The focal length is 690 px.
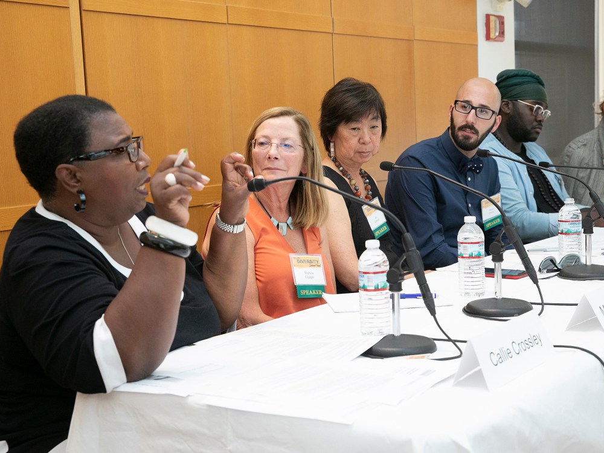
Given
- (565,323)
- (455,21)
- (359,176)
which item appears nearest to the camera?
(565,323)

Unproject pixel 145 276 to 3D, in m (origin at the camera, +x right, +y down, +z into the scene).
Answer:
(-0.28, 0.09, 1.23)

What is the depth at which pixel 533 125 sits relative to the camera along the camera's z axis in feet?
12.9

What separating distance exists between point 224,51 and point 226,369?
2308 millimetres

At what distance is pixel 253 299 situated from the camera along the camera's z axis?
7.02ft

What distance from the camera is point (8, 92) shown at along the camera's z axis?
2.58m

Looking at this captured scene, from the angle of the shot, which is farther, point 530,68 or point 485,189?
point 530,68

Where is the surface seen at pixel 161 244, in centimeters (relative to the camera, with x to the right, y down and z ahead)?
(-25, 3, 125)

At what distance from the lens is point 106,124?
1.40 metres

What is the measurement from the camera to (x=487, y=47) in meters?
5.03

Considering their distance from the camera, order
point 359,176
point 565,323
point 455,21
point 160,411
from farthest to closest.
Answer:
1. point 455,21
2. point 359,176
3. point 565,323
4. point 160,411

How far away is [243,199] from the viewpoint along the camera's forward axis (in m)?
1.76

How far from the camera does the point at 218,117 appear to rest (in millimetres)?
3313

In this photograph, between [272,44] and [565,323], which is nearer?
[565,323]

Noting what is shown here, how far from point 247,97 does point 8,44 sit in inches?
46.4

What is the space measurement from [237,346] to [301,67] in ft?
8.11

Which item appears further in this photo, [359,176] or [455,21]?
[455,21]

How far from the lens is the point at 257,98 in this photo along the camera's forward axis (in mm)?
3474

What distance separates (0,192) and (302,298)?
1.22 meters

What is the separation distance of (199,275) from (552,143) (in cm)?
482

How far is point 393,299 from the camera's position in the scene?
137 cm

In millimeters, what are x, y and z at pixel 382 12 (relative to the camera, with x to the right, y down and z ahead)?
(488, -1304, 4198)

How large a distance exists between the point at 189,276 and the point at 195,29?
1.83 m
